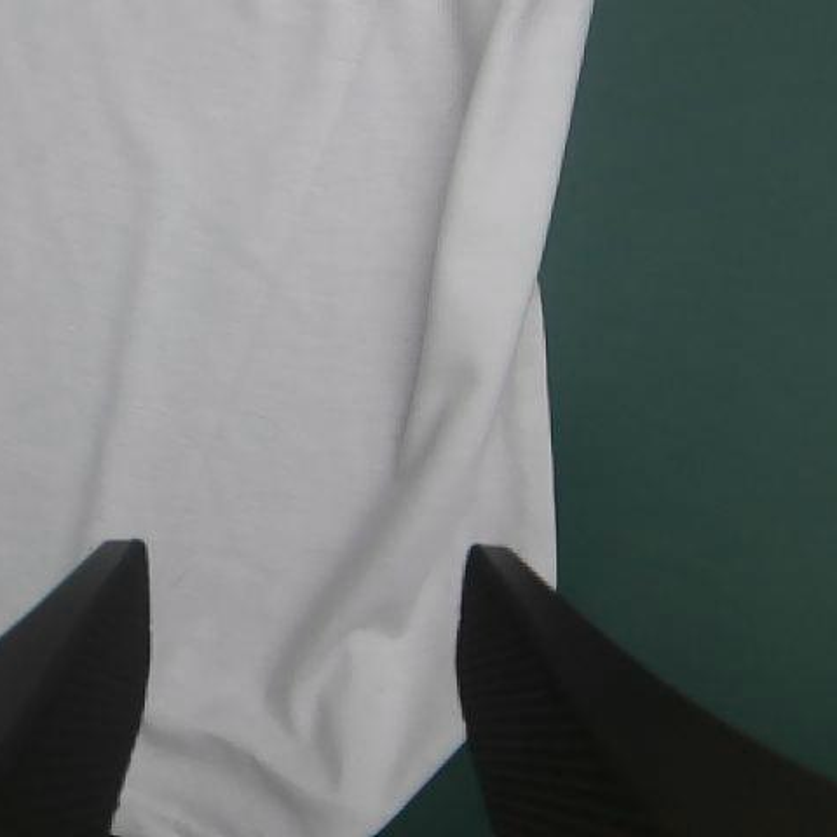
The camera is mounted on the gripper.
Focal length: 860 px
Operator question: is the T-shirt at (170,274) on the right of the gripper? No
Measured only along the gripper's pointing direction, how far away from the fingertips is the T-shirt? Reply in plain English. The T-shirt is 7.8 inches ahead.
